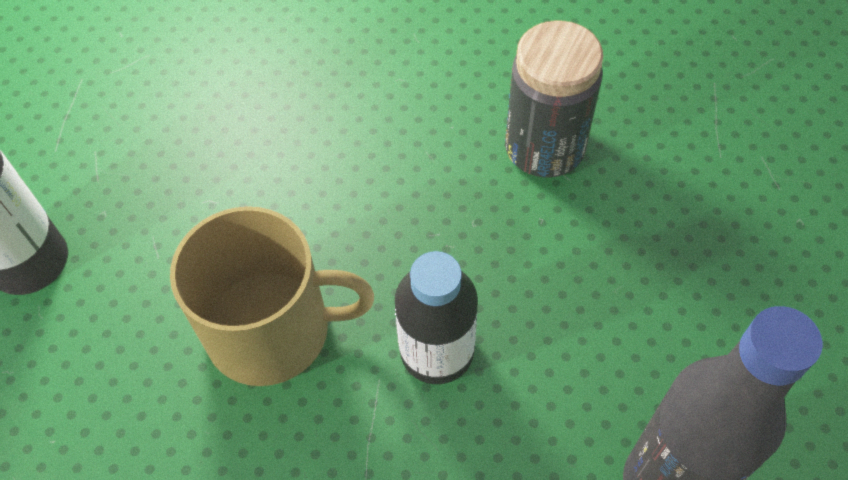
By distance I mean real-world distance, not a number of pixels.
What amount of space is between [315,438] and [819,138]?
1.503 feet

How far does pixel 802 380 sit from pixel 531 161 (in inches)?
9.68

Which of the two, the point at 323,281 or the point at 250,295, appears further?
the point at 250,295

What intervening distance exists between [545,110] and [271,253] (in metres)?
0.22

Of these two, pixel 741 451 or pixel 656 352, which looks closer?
pixel 741 451

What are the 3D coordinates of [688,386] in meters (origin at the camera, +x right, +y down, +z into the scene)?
(0.134, 0.074, 0.455)

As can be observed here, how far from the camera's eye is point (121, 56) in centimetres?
77.7

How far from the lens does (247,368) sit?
59.6cm

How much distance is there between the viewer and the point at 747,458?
0.45m

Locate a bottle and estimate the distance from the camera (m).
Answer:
(728, 405), 0.427 m

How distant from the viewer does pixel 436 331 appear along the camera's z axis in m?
0.55

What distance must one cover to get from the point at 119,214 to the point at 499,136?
30.4cm

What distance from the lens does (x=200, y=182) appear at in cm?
71.0

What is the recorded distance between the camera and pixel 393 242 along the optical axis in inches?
26.73

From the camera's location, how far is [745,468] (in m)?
0.45

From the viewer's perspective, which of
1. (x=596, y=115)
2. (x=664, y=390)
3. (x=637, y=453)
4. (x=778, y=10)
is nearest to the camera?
(x=637, y=453)

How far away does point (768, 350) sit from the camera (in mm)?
382

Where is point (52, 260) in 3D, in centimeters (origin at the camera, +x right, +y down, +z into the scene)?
(-27.0, 1.5, 65.6)
